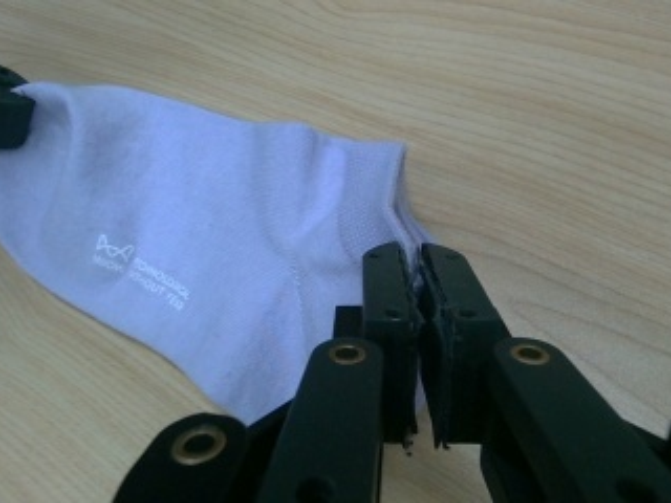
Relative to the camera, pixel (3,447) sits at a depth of 15 centimeters.
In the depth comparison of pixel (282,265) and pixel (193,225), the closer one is pixel (282,265).
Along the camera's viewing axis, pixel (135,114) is 17 centimeters out.
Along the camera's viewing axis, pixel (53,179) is 17 centimeters out.
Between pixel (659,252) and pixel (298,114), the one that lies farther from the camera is pixel (298,114).
